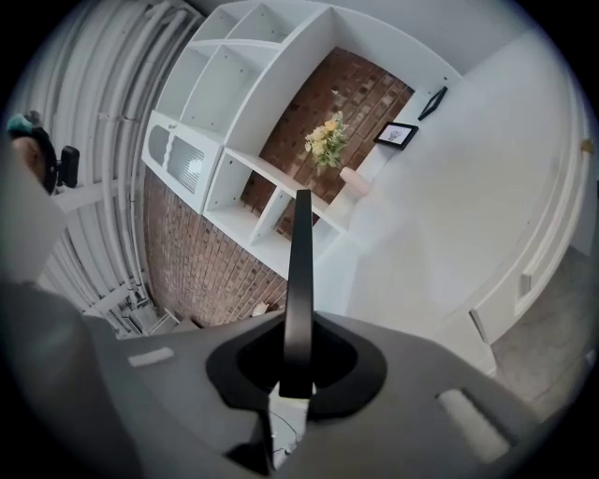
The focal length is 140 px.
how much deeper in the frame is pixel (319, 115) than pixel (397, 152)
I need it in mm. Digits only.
119
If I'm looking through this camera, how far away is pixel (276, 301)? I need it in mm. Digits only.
1038
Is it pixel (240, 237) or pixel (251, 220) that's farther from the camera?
pixel (251, 220)
